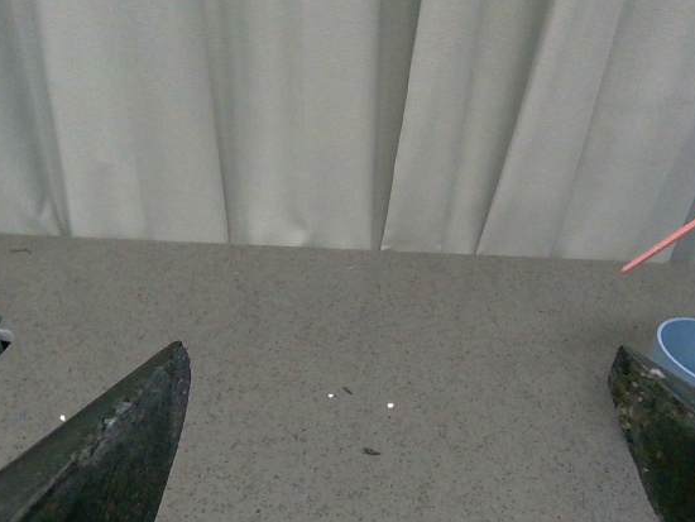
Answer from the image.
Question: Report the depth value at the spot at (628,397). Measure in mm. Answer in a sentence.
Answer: From the lens, the spot at (628,397) is about 91 mm away.

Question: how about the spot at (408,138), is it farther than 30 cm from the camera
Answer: Yes

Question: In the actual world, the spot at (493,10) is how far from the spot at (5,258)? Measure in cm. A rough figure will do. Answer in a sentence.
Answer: A straight line from the spot at (493,10) to the spot at (5,258) would be 62 cm long.

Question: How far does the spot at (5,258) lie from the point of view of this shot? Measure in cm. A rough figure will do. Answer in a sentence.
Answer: From the lens, the spot at (5,258) is about 61 cm away.

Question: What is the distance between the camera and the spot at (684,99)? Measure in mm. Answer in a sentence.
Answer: Seen from the camera, the spot at (684,99) lies at a depth of 561 mm.

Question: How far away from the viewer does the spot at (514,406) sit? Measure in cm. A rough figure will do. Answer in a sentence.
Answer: The distance between the lens and the spot at (514,406) is 45 cm.

